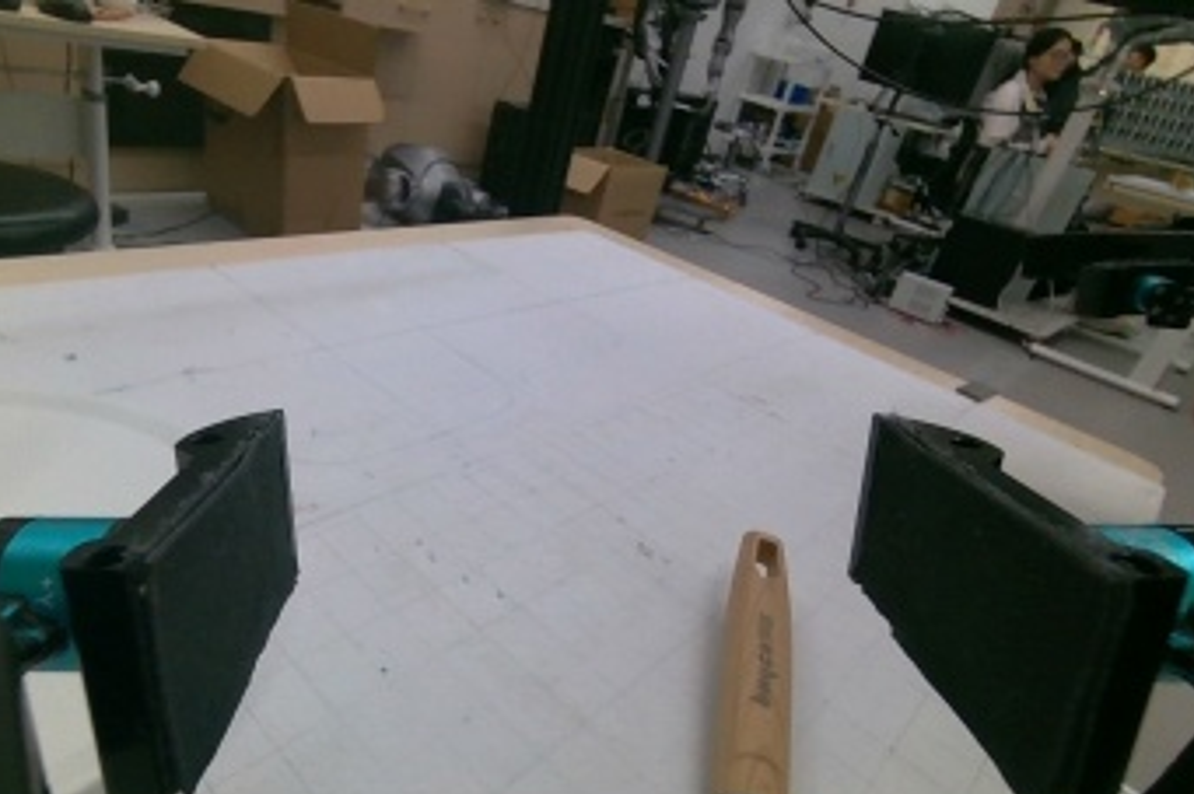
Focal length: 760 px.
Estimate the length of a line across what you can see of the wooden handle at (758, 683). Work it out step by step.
Actual size ≈ 2.1 cm
Endpoints: (723, 683), (789, 683)
Size in pixels = 789 - 723 = 66 px
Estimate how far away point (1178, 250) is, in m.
0.360
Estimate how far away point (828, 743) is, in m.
0.247
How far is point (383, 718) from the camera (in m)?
0.223
